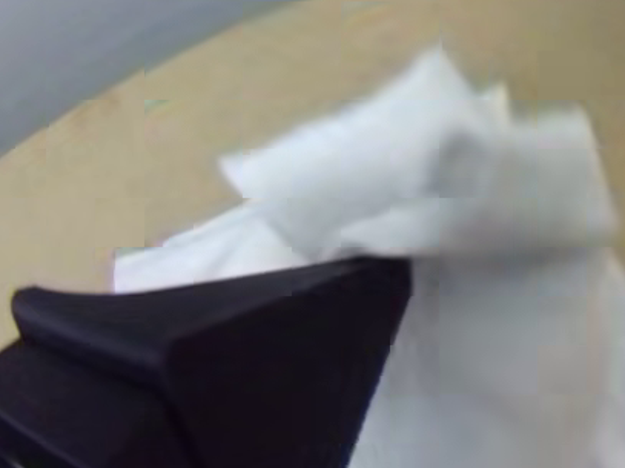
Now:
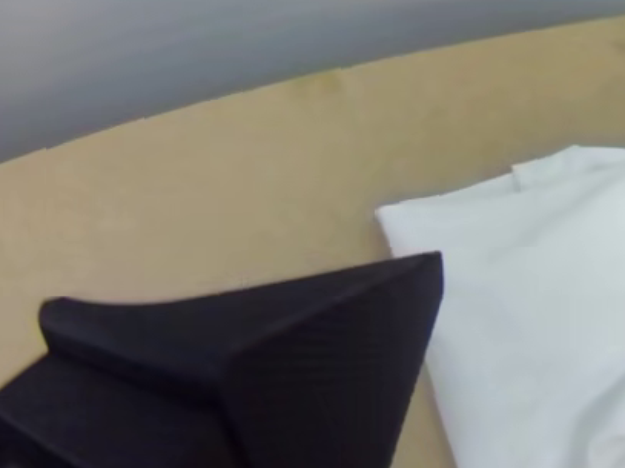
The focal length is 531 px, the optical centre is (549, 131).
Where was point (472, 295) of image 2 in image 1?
hidden
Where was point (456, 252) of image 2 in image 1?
hidden
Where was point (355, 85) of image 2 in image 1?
[138, 100]
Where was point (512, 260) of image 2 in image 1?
hidden
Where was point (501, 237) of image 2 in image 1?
hidden
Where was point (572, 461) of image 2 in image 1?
out of view
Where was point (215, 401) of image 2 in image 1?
on the gripper
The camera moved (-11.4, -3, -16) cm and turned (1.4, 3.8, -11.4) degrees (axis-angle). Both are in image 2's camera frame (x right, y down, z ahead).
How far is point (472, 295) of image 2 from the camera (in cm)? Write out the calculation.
Match in image 1: hidden, so can't triangulate
Estimated depth ≈ 33.3 cm
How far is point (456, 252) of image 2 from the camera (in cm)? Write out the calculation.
Match in image 1: hidden, so can't triangulate
Estimated depth ≈ 34.1 cm
